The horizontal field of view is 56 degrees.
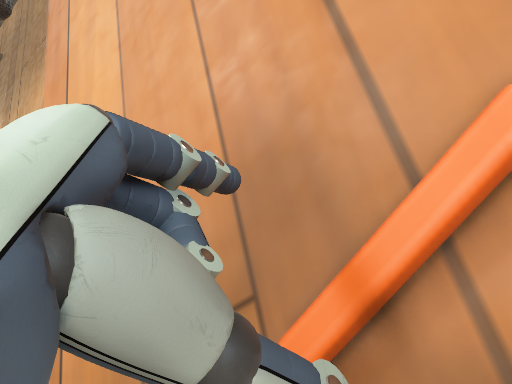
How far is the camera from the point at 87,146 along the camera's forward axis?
0.10 metres

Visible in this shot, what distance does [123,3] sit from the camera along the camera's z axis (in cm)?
44.2

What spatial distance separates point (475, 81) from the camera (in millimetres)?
179

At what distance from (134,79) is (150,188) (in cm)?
25.8

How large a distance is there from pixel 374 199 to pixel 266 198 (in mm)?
61

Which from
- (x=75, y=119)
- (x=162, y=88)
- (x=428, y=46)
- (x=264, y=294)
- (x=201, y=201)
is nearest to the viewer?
(x=75, y=119)

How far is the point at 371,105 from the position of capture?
0.21 metres

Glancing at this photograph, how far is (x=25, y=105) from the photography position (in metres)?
3.24

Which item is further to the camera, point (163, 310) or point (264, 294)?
point (264, 294)

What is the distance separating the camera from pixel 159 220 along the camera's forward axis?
0.478ft

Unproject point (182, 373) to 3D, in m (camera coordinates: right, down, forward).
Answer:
(-0.013, 0.032, 0.086)

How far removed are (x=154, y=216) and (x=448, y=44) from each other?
13.4 centimetres

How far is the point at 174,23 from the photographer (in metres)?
0.36

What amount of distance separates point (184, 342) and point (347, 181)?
0.14m

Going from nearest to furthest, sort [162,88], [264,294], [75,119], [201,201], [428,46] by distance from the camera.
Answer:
[75,119]
[428,46]
[264,294]
[201,201]
[162,88]

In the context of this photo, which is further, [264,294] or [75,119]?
[264,294]

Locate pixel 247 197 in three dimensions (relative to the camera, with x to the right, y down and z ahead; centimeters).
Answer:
(-0.4, 0.3, 24.7)

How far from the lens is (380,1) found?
22.3 cm

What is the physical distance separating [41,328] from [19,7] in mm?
4891

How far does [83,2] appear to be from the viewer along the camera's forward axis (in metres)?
0.52

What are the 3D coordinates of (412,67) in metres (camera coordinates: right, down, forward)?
(0.065, -0.052, 0.200)

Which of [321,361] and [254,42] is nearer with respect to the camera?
[321,361]
